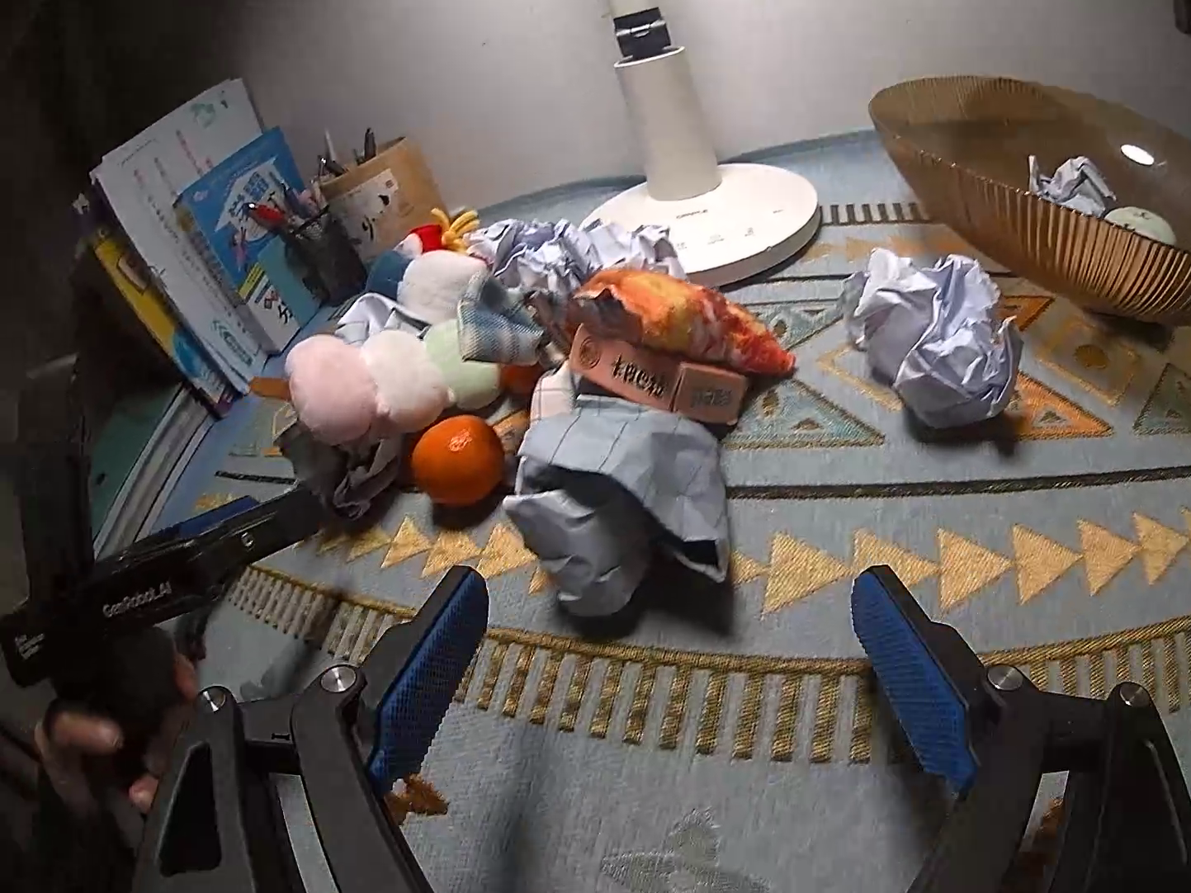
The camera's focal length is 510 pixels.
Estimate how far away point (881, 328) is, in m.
0.174
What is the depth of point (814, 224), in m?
0.266
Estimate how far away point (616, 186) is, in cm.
39.3
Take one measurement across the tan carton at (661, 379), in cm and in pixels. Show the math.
Real size ≈ 7.0 cm
Edge pixels: (570, 351), (742, 404)
Size in the image = √((742 - 570)² + (404 - 351)²) = 180 px
